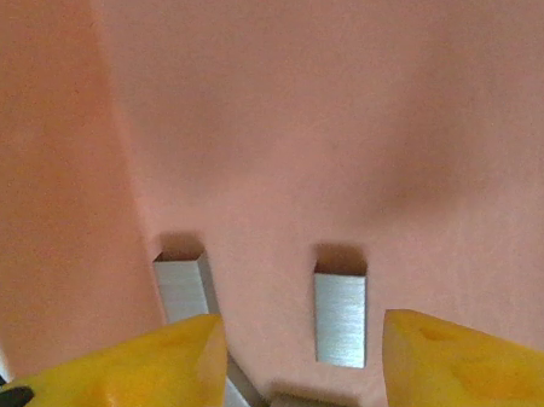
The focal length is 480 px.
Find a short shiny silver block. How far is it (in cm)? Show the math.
Pixel: (339, 295)
Opposite edges: (316, 320), (365, 320)
Size in the image = 365 - 316 = 49 px
Real size ≈ 1.2 cm
Distance = focal length * real size / size in the image = 480 * 1.2 / 49 = 11.8 cm
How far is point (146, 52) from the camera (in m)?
0.111
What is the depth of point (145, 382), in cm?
7.1
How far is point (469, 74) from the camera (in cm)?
9.8
